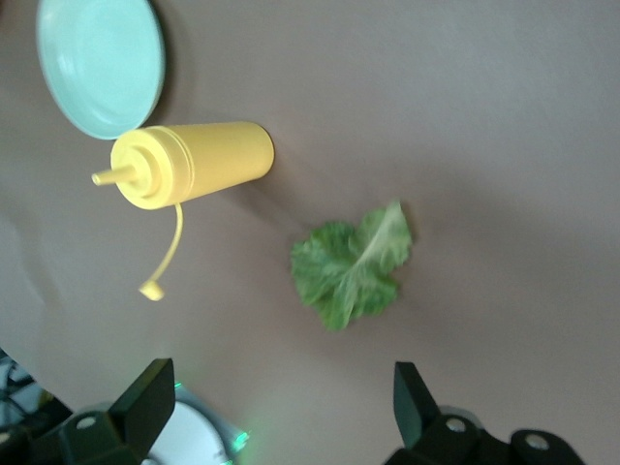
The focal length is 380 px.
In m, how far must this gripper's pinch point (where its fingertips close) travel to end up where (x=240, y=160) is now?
0.244

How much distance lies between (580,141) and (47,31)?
2.005 feet

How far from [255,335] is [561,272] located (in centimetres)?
36.3

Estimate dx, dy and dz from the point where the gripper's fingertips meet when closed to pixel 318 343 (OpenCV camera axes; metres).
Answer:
(0.018, 0.078, 0.307)

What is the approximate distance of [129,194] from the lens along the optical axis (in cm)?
28.5

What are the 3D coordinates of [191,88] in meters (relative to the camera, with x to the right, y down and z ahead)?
(-0.143, -0.171, 0.439)

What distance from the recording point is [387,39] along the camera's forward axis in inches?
13.44

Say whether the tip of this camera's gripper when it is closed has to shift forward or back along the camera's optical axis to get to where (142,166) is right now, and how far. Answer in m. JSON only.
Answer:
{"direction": "forward", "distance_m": 0.110}

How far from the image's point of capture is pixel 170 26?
42.7 cm

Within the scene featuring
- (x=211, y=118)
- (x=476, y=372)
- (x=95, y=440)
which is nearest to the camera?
(x=95, y=440)

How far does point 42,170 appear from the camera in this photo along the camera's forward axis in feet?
1.934

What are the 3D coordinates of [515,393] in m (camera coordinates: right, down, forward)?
(0.212, 0.167, 0.387)

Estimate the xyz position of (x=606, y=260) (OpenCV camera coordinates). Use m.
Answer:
(0.255, 0.023, 0.322)

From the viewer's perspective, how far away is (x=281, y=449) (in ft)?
1.808

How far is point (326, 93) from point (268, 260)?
20.7 centimetres

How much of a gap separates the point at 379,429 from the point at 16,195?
2.255 feet

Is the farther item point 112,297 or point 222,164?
point 112,297

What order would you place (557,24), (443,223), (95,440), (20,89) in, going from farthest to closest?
(20,89) → (443,223) → (557,24) → (95,440)

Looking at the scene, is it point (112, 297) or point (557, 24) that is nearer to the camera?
point (557, 24)

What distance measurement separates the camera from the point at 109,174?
0.861ft

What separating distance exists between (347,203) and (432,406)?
0.301 m

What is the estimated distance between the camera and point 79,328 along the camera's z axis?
673 millimetres

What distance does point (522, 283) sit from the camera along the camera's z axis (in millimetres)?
354

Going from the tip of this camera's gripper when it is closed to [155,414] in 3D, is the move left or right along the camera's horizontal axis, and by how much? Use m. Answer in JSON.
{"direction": "left", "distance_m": 0.045}

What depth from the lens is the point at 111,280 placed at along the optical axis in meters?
0.597

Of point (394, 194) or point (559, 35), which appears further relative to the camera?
point (394, 194)

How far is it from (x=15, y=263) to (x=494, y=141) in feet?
2.683
